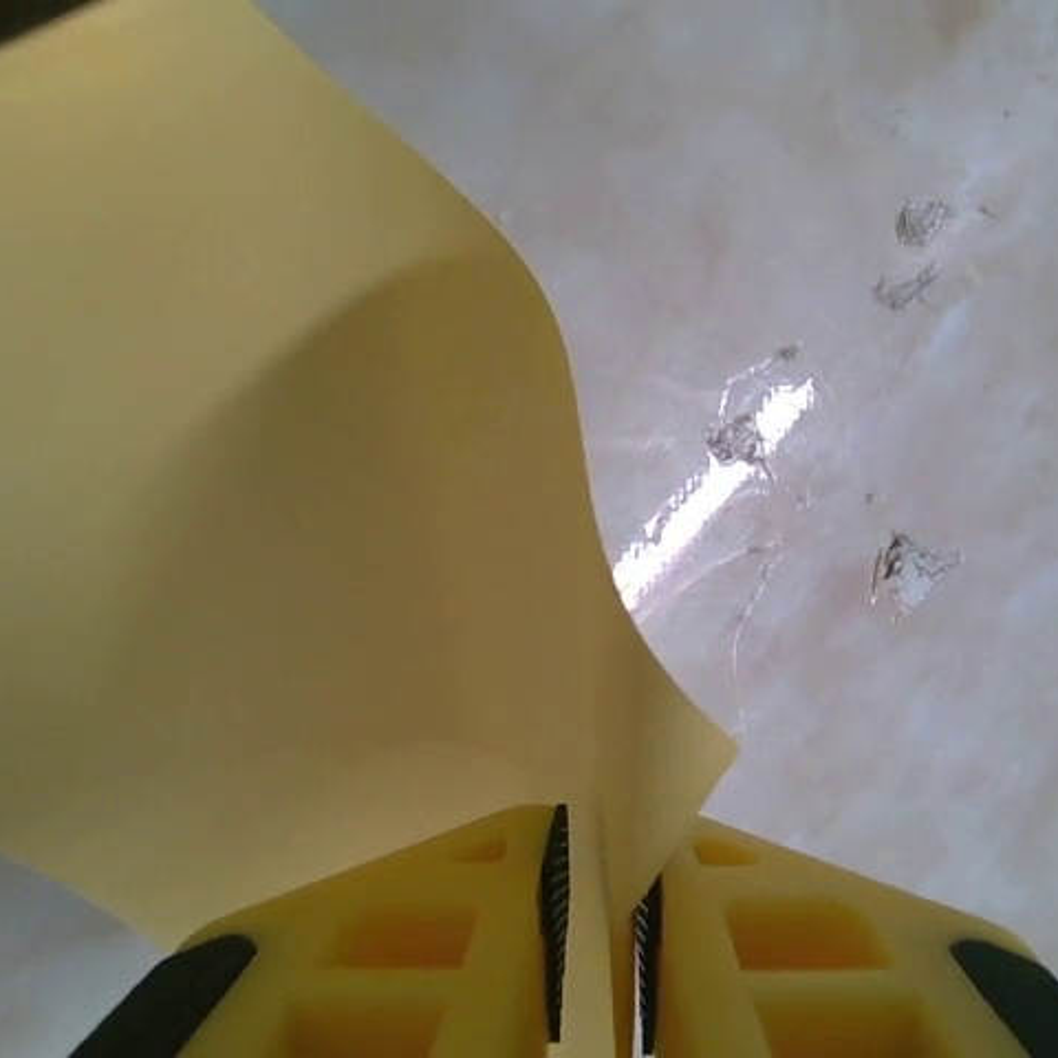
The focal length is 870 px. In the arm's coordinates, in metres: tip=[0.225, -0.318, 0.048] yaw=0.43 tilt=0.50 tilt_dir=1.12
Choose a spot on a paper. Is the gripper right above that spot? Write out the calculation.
Paper: pixel (267, 616)
Spot straight below the gripper: (518, 750)
Offset right in the image ≈ -0.033 m
Offset up in the image ≈ 0.023 m
Image right, in the arm's axes = (cos(yaw), sin(yaw)) = (cos(0.43), sin(0.43)) = (0.909, 0.417)
Image up, in the arm's axes = (-sin(yaw), cos(yaw)) = (-0.417, 0.909)
Move = offset right * image right + offset up * image up = -0.033 * (0.909, 0.417) + 0.023 * (-0.417, 0.909) = (-0.040, 0.007) m
Target = tip + move = (0.225, -0.318) + (-0.040, 0.007) = (0.185, -0.311) m
Length of the move = sqrt((-0.040)^2 + 0.007^2) = 0.041 m
Lined up (within 0.02 m)? 0.041 >= 0.02, so no
